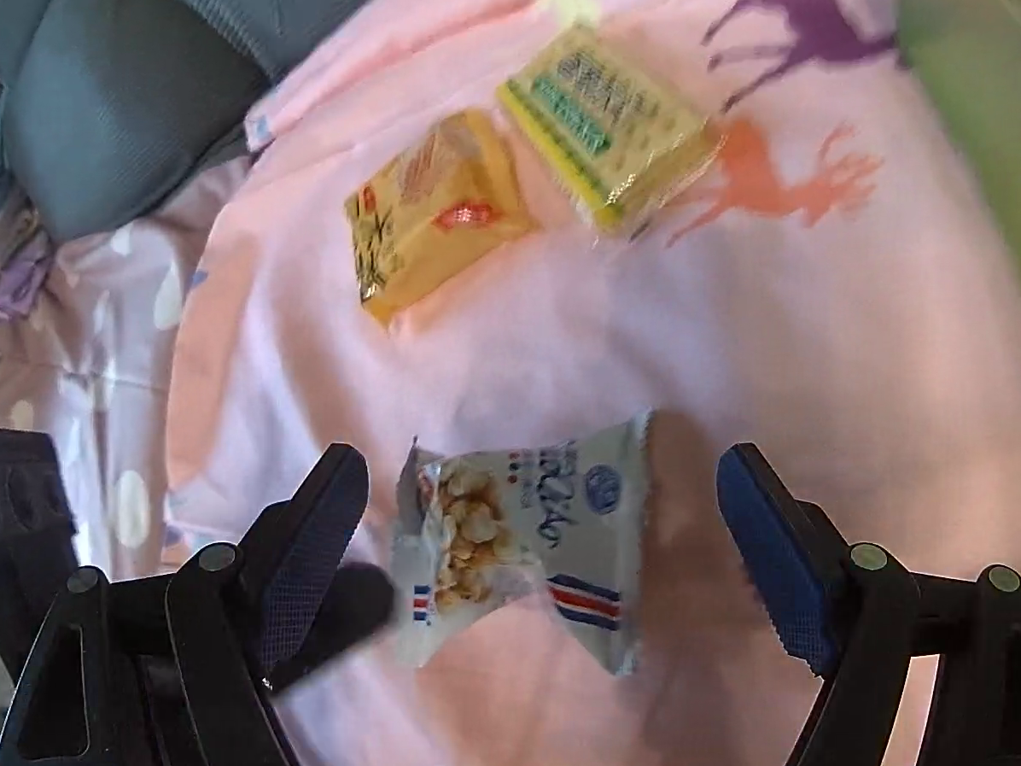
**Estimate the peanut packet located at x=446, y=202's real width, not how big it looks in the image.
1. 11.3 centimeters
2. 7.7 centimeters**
2

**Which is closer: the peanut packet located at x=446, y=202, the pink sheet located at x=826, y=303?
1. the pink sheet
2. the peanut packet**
1

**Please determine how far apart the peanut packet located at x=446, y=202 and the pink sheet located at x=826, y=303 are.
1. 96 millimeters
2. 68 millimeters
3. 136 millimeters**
3

